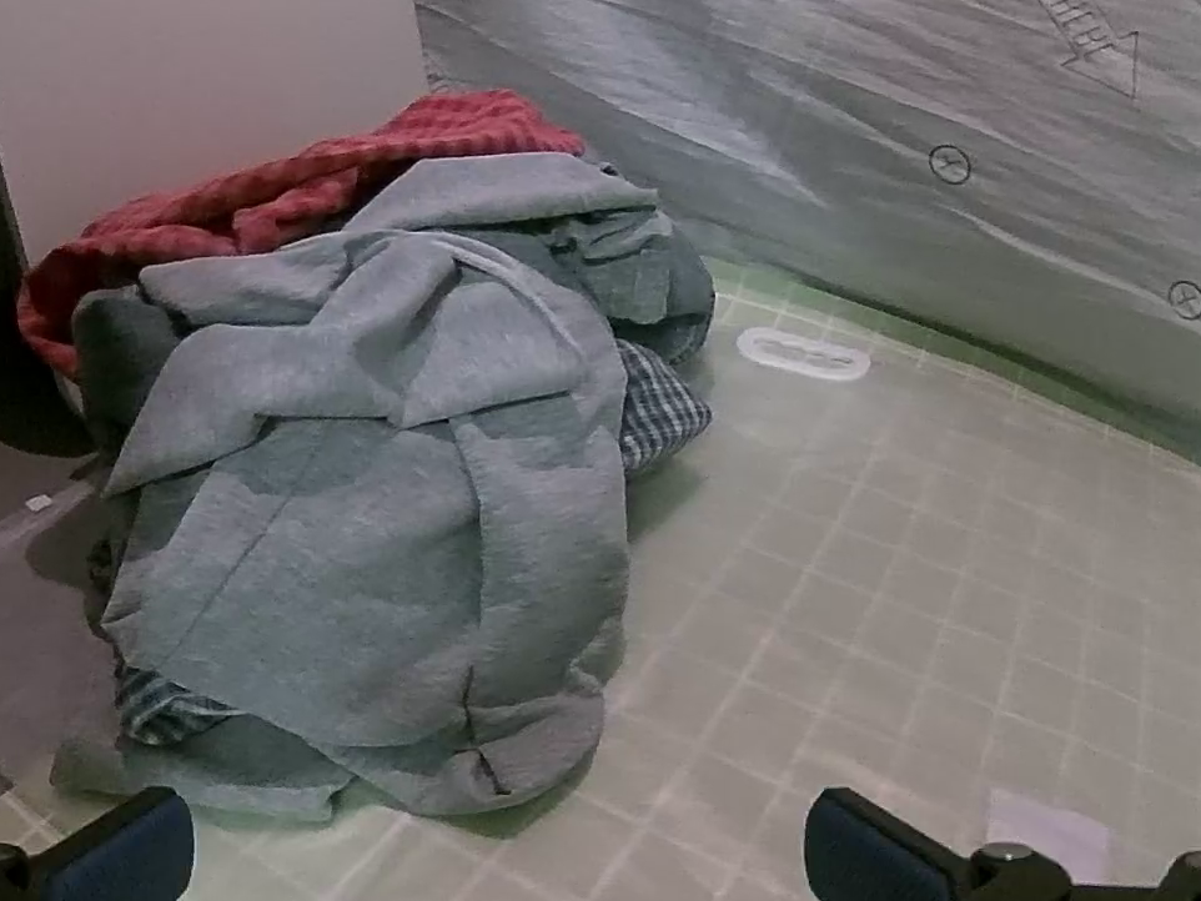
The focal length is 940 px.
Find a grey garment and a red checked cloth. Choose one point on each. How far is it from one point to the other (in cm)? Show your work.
Grey garment: pixel (371, 464), depth ≈ 33.0 cm
Red checked cloth: pixel (266, 206), depth ≈ 37.8 cm
Gap across the image ≈ 13.4 cm
Depth gap = 37.8 - 33.0 = 4.8 cm
Straight-line distance = √(gap across the image² + depth gap²) = √(13.4² + 4.8²) = 14.2 cm
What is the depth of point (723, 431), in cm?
56.0
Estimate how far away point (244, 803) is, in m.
0.335
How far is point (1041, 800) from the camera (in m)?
0.344
